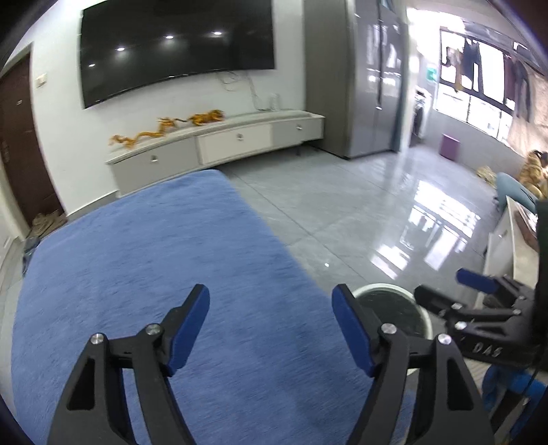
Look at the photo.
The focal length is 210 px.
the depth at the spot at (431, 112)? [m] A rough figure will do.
2.3 meters
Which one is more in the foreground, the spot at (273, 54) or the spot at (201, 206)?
The spot at (201, 206)
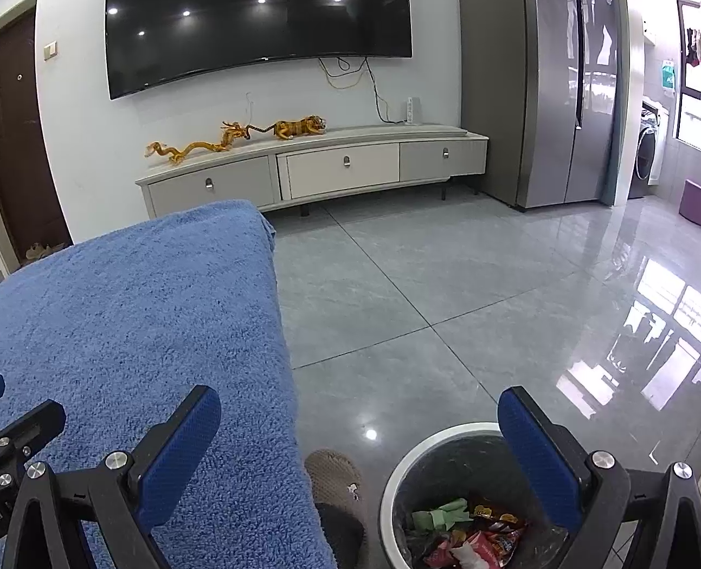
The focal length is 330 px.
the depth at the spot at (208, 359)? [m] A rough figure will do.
0.2 meters
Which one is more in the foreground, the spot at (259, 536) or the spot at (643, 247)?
The spot at (259, 536)
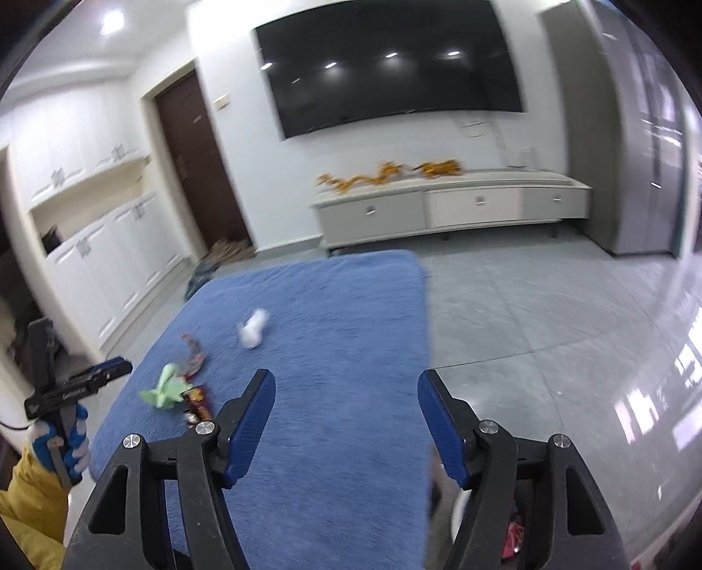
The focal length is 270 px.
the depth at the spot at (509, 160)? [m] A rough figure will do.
1.3 meters
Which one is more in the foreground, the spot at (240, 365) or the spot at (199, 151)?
The spot at (240, 365)
